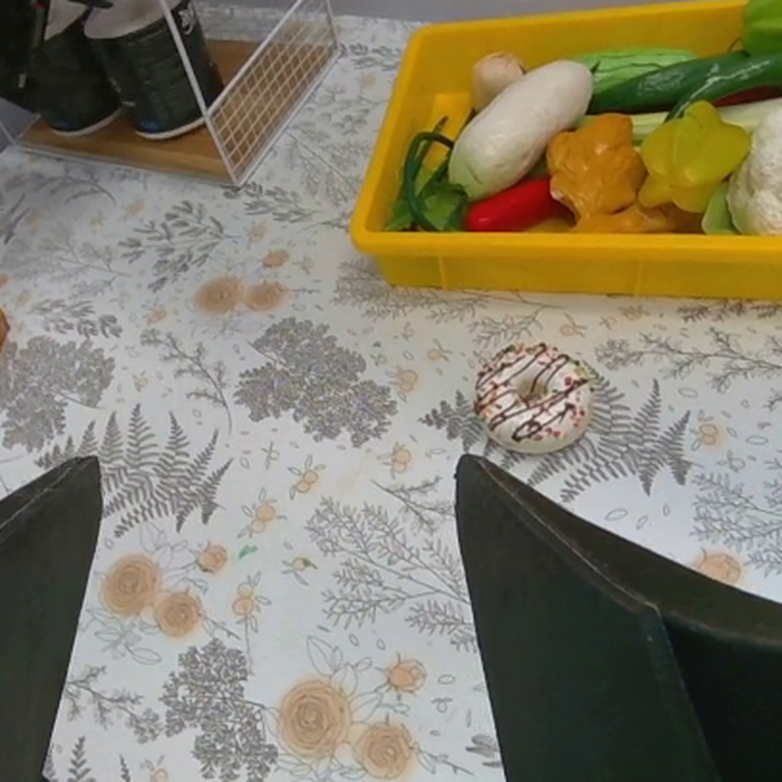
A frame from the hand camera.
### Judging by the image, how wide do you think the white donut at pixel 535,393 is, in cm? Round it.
About 6 cm across.

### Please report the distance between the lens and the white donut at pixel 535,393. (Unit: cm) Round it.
It's about 45 cm away.

